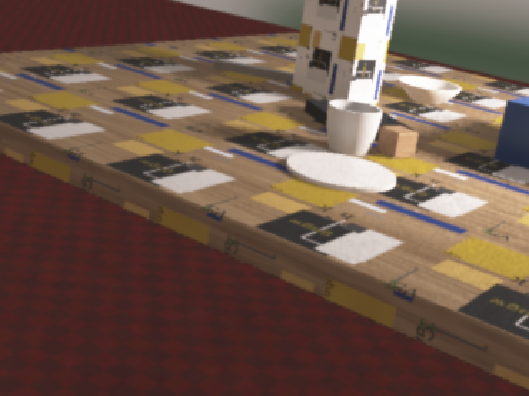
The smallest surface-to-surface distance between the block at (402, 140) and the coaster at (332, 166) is 45 millimetres.
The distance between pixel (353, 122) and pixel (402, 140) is 58 millimetres.
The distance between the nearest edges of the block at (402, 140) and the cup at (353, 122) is 7 millimetres.
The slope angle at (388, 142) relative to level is 90 deg.
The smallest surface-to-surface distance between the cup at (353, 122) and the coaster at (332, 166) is 16 millimetres.
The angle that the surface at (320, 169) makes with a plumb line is 90 deg.
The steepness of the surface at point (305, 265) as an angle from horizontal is 90 deg.
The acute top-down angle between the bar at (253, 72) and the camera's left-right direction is 13 deg.
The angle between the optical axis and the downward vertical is 71 deg.
